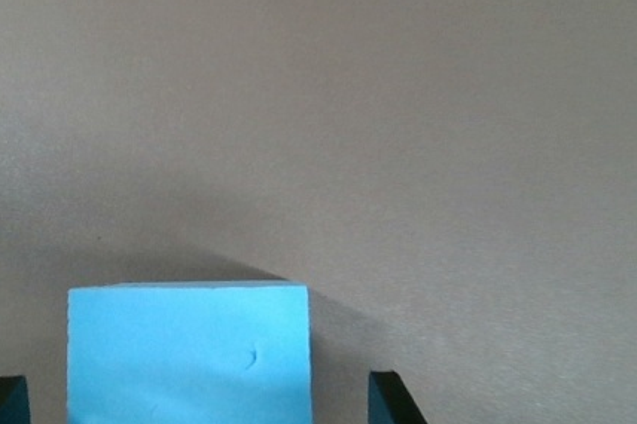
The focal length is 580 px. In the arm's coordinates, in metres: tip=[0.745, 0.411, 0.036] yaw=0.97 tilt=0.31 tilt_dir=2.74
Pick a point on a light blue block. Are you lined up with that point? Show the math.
Light blue block: at (191, 403)
Where the gripper would land: (199, 384)
Gap right in the image ≈ 0.002 m
Gap up in the image ≈ 0.000 m
Image right, in the arm's axes = (cos(yaw), sin(yaw)) = (cos(0.97), sin(0.97)) = (0.565, 0.825)
Image up, in the arm's axes = (-sin(yaw), cos(yaw)) = (-0.825, 0.565)
Move = gap right × image right + gap up × image up = 0.002 × (0.565, 0.825) + 0.000 × (-0.825, 0.565) = (0.001, 0.002) m
Target = tip + move = (0.745, 0.411) + (0.001, 0.002) = (0.746, 0.413) m
Length of the move = √(0.001² + 0.002²) = 0.002 m
Lined up (within 0.02 m)? 0.002 < 0.02, so yes
